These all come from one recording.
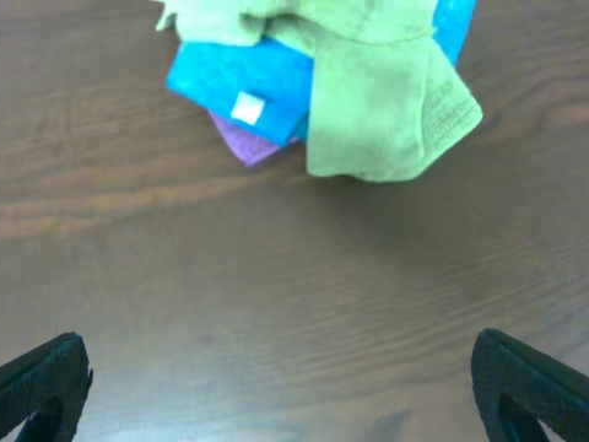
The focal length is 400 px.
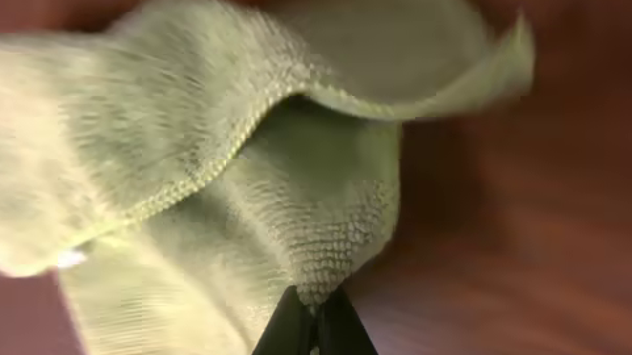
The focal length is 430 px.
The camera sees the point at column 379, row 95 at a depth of 16.7 cm.
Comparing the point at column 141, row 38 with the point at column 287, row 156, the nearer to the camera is the point at column 287, row 156.
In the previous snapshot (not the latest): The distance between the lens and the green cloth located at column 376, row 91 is 28.7 cm.
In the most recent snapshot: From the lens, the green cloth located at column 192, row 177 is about 17.0 cm away.
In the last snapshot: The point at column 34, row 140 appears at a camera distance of 18.9 cm.
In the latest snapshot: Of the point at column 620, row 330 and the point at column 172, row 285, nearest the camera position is the point at column 620, row 330.
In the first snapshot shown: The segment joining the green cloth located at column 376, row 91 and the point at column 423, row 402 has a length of 22.0 cm.
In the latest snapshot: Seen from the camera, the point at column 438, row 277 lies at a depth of 18.2 cm.
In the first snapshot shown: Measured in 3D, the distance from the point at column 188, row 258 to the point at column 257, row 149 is 10.0 cm.
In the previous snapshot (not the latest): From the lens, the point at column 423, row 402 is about 27.9 cm away.
